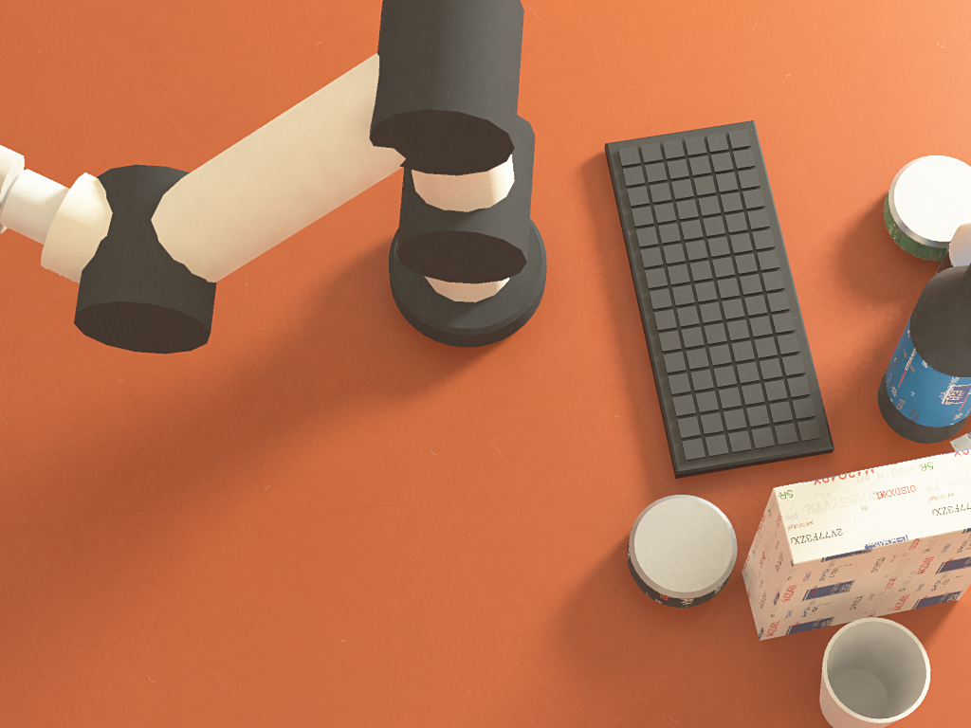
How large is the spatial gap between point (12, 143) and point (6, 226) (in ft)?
0.98

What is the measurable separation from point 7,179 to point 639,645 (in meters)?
0.60

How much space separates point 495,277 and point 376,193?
208 millimetres

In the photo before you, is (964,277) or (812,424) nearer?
(964,277)

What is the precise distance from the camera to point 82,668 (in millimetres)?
1788

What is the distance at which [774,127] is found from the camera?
1.96 meters

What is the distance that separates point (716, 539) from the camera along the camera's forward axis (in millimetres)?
1790

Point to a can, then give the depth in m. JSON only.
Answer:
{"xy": [682, 551], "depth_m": 1.787}

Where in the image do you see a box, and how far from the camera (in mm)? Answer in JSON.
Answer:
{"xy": [862, 545], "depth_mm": 1603}

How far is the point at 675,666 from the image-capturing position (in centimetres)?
178.9

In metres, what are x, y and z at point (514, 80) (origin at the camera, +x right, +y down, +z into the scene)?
(0.020, -0.194, 1.566)

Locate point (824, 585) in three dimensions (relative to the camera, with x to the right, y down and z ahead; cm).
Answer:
(24.8, 16.2, 167.2)

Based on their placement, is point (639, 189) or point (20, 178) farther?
point (639, 189)

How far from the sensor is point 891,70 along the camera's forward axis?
198.1 cm

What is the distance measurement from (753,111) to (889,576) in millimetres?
471

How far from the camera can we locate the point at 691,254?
6.229 feet

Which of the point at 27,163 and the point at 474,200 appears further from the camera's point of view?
the point at 27,163

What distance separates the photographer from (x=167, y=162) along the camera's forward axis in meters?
1.95

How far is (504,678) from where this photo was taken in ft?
5.86
